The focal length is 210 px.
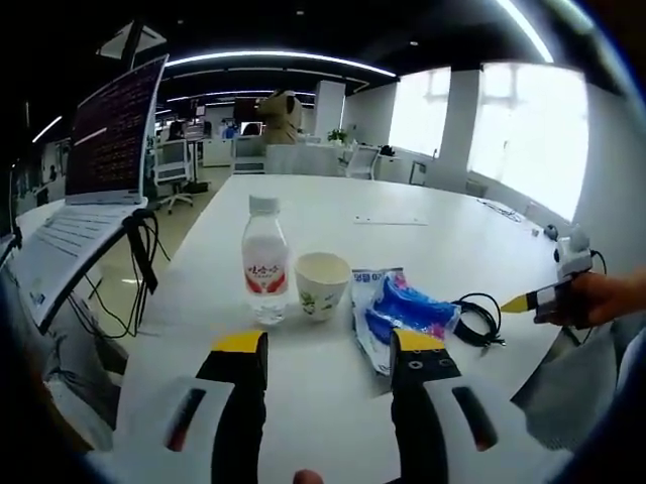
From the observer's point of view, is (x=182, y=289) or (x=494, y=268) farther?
(x=494, y=268)

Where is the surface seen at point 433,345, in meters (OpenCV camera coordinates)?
(0.052, 0.053, 0.089)

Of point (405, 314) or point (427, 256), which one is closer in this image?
point (405, 314)

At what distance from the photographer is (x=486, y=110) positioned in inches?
77.35

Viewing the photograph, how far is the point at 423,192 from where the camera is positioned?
118.5 centimetres

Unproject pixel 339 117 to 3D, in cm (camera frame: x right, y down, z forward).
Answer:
(31.0, -361.2, 551.0)

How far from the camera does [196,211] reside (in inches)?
94.18

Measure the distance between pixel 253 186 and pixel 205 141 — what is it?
17.077ft

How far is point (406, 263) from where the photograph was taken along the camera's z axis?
1.497 feet

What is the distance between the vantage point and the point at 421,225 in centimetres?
68.4

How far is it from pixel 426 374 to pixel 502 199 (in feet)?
9.954

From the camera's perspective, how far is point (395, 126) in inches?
161.32

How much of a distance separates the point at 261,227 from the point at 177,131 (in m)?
3.174

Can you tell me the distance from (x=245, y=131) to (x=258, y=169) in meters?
0.665

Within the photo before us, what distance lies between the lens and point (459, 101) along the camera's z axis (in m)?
2.261

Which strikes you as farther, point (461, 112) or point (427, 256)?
point (461, 112)

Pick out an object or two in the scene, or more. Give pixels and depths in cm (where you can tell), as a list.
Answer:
- open laptop (106, 151)
- paper cup (323, 284): 24.7 cm
- blue snack packet (400, 315): 28.9 cm
- coiled black cable (476, 319)
- white table (435, 237): 60.5 cm
- clear water bottle (264, 260)

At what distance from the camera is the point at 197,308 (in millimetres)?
270
